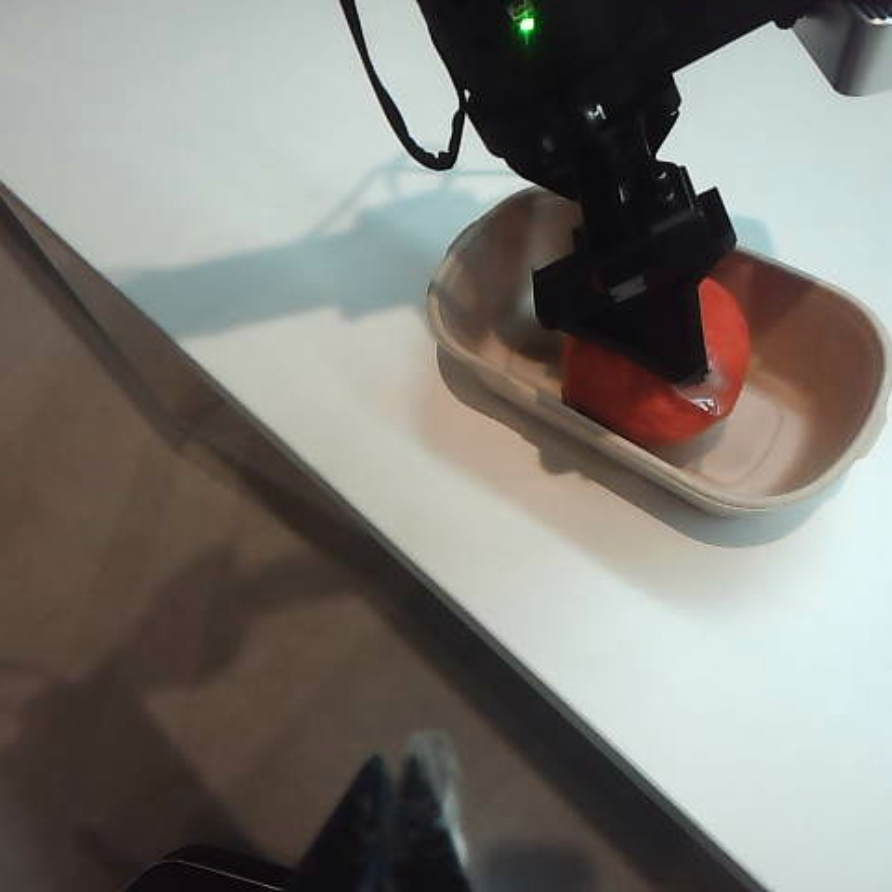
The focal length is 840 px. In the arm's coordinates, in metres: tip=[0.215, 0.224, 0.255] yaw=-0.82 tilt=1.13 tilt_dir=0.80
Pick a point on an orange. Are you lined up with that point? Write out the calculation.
Orange: pixel (721, 333)
Where the gripper would land if lowered vertically: below the picture
Gap right in the picture ≈ 0.086 m
Gap up in the picture ≈ 0.200 m
Picture right, in the arm's axes = (cos(yaw), sin(yaw)) = (cos(-0.82), sin(-0.82)) = (0.682, -0.731)
Picture up, in the arm's axes = (-sin(yaw), cos(yaw)) = (0.731, 0.682)
Move = gap right * picture right + gap up * picture up = 0.086 * (0.682, -0.731) + 0.200 * (0.731, 0.682) = (0.205, 0.074) m
Target = tip + move = (0.215, 0.224) + (0.205, 0.074) = (0.420, 0.298) m
Length of the move = sqrt(0.205^2 + 0.074^2) = 0.218 m
Lined up (within 0.02 m)? 0.218 >= 0.02, so no
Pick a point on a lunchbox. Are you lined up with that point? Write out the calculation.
Lunchbox: pixel (801, 446)
Where the gripper would land if lowered vertically: below the picture
Gap right in the picture ≈ 0.124 m
Gap up in the picture ≈ 0.180 m
Picture right, in the arm's axes = (cos(yaw), sin(yaw)) = (cos(-0.82), sin(-0.82)) = (0.682, -0.731)
Picture up, in the arm's axes = (-sin(yaw), cos(yaw)) = (0.731, 0.682)
Move = gap right * picture right + gap up * picture up = 0.124 * (0.682, -0.731) + 0.180 * (0.731, 0.682) = (0.216, 0.032) m
Target = tip + move = (0.215, 0.224) + (0.216, 0.032) = (0.431, 0.256) m
Length of the move = sqrt(0.216^2 + 0.032^2) = 0.218 m
Lined up (within 0.02 m)? 0.218 >= 0.02, so no
